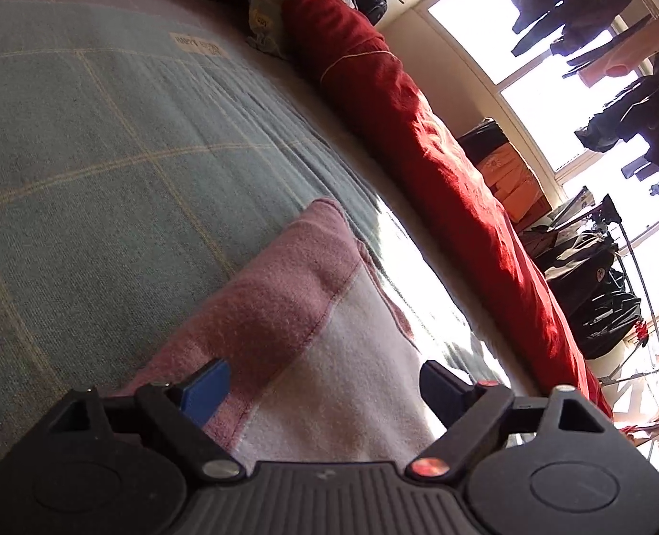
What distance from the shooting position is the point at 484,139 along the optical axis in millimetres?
1623

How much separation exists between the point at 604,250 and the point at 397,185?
1.469 meters

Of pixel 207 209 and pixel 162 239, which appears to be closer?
pixel 162 239

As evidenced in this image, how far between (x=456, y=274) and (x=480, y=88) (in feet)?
6.226

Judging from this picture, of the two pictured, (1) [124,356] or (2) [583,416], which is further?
(1) [124,356]

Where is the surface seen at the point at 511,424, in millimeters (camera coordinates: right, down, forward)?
(51, 43, 82)

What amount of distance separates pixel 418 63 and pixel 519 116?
77.2 centimetres

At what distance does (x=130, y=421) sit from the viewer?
3.18 inches

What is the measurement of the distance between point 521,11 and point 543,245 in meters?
1.363

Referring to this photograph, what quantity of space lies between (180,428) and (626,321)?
2295 millimetres

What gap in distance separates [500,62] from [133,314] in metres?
2.547

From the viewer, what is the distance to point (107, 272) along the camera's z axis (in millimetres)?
161

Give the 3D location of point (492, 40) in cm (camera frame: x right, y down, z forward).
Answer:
(109.1, -153.2, 183.2)

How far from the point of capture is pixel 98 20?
0.239 meters

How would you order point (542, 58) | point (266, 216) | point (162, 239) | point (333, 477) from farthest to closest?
point (542, 58) > point (266, 216) > point (162, 239) > point (333, 477)

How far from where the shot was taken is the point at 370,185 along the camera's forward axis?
56.6cm

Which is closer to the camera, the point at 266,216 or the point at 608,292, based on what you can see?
the point at 266,216

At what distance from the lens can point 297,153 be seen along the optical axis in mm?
423

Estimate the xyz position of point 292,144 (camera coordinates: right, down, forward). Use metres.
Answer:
(-0.046, -0.154, 0.425)

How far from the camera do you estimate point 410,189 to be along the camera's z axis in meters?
0.686

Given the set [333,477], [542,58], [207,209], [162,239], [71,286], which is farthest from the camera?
[542,58]

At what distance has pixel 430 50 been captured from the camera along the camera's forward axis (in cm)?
195.3

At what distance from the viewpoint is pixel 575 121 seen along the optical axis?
5.999 feet
